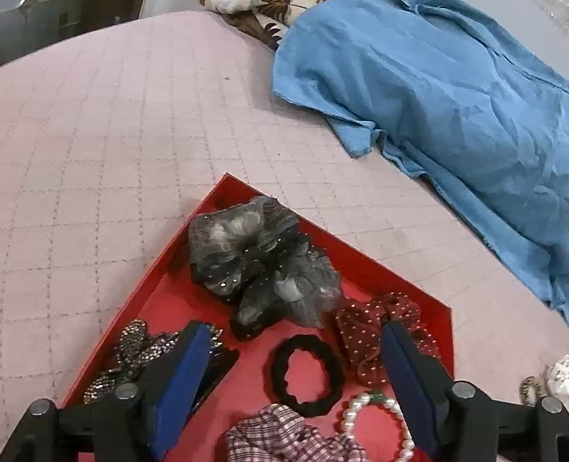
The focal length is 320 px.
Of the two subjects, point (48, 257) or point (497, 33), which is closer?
point (48, 257)

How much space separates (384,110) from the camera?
0.459m

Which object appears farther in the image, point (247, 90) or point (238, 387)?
point (247, 90)

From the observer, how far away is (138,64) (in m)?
0.359

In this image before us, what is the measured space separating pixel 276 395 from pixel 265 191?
0.186m

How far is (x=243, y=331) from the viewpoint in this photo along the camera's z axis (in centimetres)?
17.4

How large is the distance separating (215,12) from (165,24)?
15.4 cm

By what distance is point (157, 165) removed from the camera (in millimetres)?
265

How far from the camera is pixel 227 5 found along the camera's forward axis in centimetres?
52.3

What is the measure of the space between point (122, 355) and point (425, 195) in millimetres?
463

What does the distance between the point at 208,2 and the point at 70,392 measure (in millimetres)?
730

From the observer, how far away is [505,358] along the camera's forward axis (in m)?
0.309

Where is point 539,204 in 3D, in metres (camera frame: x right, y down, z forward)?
(0.451, -0.053, 0.439)

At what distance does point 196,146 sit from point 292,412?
0.252m

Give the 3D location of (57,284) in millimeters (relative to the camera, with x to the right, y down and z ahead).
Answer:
(-142, 32, 162)

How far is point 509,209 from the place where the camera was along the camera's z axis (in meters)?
0.471

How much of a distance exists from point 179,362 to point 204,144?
0.858ft

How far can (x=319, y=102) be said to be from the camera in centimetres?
43.4

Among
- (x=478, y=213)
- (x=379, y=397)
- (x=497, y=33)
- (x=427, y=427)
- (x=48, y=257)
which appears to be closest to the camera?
(x=427, y=427)

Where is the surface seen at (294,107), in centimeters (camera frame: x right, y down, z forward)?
(1.4, -17.8, 43.8)

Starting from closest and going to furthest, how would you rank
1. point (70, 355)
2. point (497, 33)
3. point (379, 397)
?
1. point (70, 355)
2. point (379, 397)
3. point (497, 33)

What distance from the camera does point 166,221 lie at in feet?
0.762

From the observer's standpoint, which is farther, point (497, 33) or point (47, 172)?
point (497, 33)
